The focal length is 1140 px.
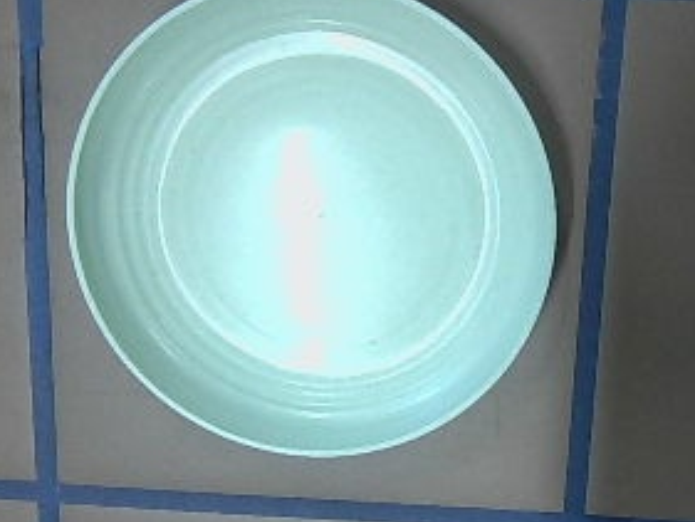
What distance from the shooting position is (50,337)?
1.733ft

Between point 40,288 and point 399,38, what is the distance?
192 millimetres

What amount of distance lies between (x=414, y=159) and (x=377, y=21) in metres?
0.059

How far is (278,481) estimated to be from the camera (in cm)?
52.2

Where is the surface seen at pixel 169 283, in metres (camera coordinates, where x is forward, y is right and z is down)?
(0.510, -0.076, 0.010)

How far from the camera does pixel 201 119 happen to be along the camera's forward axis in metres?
0.498

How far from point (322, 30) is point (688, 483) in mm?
252

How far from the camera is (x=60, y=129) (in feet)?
1.681

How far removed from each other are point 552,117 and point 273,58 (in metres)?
0.119

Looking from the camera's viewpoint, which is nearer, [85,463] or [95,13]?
[95,13]

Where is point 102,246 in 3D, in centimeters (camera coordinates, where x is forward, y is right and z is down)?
(50.8, -10.3, -0.6)

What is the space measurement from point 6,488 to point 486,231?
0.818ft

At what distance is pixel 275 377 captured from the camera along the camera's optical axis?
51.0cm

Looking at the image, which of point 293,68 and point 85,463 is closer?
point 293,68

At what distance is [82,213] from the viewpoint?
0.505m

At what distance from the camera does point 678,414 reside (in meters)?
0.487

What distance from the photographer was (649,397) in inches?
19.23

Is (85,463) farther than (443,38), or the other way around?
(85,463)

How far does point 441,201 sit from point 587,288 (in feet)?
0.240

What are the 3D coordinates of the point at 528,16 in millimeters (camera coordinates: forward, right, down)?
(473, 75, -102)

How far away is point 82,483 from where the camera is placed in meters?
0.537
